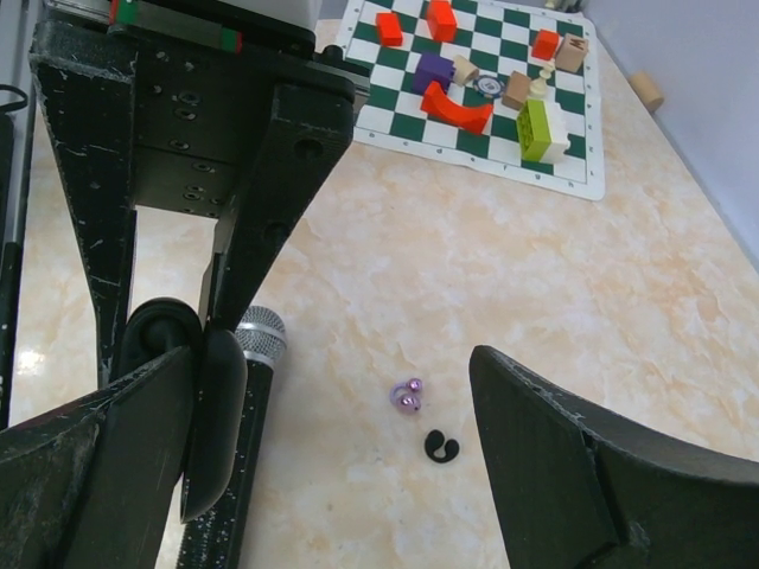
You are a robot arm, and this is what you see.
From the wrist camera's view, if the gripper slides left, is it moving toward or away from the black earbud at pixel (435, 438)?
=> away from
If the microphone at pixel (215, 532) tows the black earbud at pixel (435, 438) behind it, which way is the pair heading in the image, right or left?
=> left
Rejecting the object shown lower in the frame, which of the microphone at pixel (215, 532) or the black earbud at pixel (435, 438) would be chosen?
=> the black earbud
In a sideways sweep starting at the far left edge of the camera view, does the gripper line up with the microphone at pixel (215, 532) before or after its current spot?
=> before
